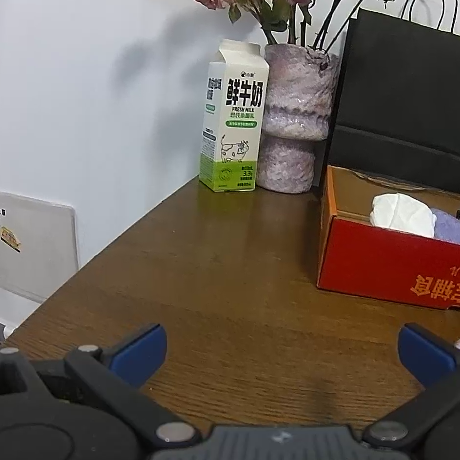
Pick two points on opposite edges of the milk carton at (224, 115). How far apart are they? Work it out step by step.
True size ≈ 9.4 cm
Edges: (203, 113), (263, 120)
Size in pixels = √((263 - 203)² + (120 - 113)²) = 60 px
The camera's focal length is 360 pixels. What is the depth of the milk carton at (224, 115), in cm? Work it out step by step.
Depth = focal length × true size / size in pixels = 360 × 9.4 / 60 = 56.4 cm
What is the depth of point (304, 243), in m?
0.427
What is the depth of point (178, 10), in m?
0.603
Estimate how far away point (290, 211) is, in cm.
52.6
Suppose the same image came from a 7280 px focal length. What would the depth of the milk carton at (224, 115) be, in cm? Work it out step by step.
Depth = focal length × true size / size in pixels = 7280 × 9.4 / 60 = 1140.5 cm
